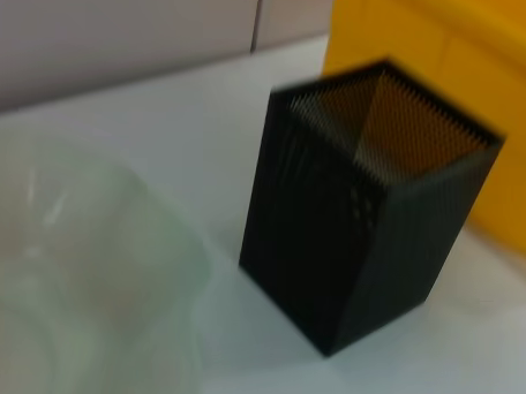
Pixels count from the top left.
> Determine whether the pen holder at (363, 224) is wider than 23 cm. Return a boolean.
false
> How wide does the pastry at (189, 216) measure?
not in frame
